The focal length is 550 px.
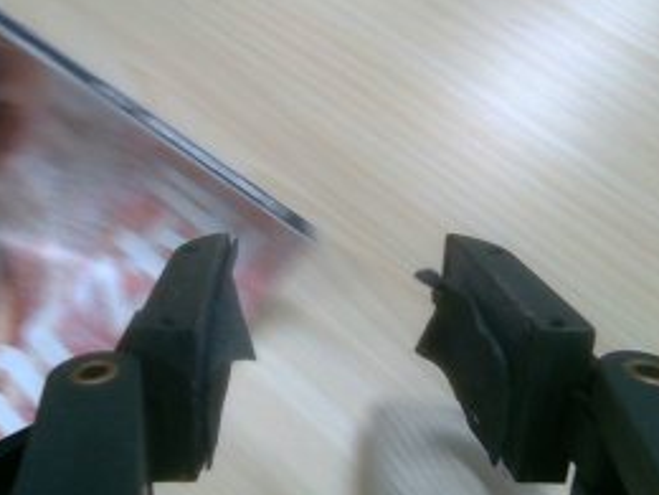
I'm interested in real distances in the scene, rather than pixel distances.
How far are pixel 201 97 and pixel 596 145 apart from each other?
194 millimetres

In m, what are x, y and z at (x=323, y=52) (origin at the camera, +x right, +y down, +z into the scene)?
(-0.004, -0.101, 0.282)

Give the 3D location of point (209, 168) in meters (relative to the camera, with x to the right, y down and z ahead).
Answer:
(-0.051, -0.033, 0.227)

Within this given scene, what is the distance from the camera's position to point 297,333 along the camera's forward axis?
0.20 m

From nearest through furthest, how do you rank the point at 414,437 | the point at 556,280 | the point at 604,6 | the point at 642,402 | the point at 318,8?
the point at 642,402 → the point at 414,437 → the point at 556,280 → the point at 318,8 → the point at 604,6

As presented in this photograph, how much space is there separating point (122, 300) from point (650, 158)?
0.26 metres

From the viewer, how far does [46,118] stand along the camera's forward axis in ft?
0.74

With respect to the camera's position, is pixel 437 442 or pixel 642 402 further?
pixel 437 442

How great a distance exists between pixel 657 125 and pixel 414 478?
22.5 centimetres

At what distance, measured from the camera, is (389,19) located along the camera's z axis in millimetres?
304

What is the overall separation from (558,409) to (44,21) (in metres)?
0.28

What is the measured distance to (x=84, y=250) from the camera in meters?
0.20

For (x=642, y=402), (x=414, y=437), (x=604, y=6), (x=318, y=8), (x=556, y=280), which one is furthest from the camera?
(x=604, y=6)

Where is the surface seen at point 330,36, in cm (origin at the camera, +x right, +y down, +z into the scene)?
(0.0, -11.1, 28.9)

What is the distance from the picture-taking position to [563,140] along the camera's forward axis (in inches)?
10.97

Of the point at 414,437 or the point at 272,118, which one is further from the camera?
the point at 272,118

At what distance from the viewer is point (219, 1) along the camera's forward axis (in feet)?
0.95

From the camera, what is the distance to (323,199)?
9.22 inches

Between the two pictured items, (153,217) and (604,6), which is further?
(604,6)

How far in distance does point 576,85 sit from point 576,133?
3.6 centimetres

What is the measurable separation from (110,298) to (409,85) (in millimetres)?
179

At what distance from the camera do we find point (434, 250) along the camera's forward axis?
234 millimetres

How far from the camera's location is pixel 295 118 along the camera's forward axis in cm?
25.4
